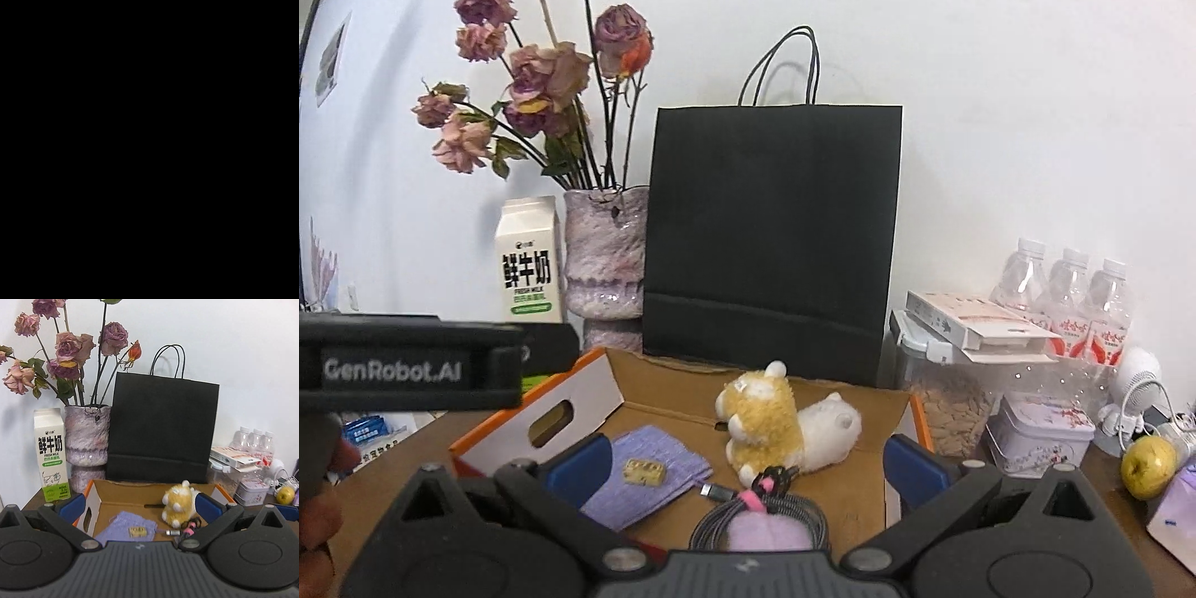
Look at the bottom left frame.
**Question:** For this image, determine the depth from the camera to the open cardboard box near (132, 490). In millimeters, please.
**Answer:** 409

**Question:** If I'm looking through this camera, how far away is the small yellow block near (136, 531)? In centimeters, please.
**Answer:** 30.3

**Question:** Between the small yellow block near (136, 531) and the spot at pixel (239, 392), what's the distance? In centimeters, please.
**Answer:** 50.7

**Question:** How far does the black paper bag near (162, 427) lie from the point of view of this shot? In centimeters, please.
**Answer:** 40.3

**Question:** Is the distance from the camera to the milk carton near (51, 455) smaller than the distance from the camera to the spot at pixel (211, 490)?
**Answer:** yes

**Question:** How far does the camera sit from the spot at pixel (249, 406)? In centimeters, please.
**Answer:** 50.6

